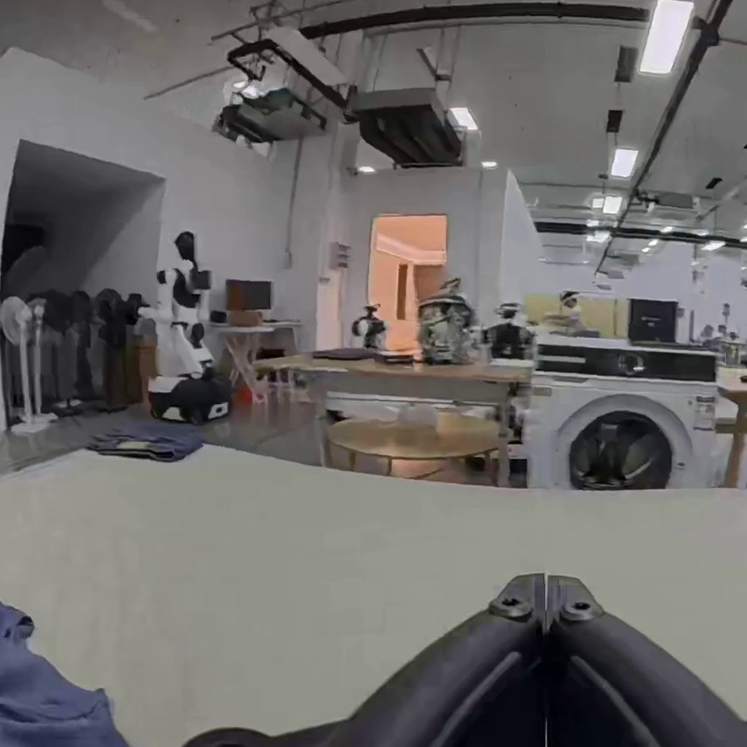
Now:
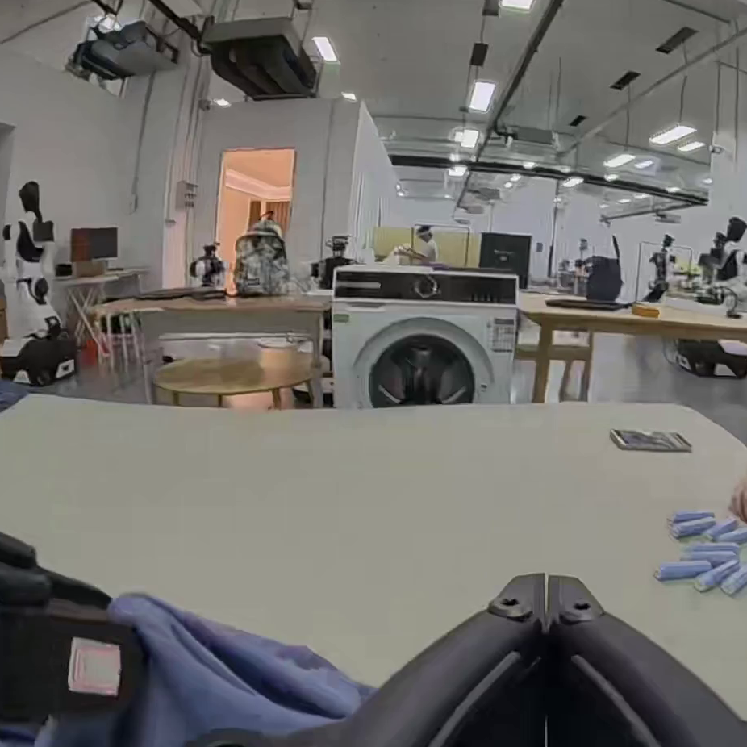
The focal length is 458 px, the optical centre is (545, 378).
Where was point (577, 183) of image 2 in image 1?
[718, 247]
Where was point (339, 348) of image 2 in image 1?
[538, 421]
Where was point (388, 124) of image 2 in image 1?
[532, 192]
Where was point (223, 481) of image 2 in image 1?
[474, 573]
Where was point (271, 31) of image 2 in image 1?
[417, 101]
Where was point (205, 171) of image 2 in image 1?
[357, 233]
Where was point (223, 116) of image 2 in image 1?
[372, 182]
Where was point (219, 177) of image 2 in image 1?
[371, 240]
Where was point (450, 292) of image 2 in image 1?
[652, 369]
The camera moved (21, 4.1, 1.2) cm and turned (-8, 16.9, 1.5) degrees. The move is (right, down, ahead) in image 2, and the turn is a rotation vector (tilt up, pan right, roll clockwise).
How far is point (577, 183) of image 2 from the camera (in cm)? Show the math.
Same point in image 1: (718, 247)
Lens distortion: too large to triangulate
Depth by eye ≈ 782.5 cm
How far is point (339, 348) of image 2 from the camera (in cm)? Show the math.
Same point in image 1: (538, 421)
Lens distortion: too large to triangulate
Depth by eye ≈ 134.5 cm
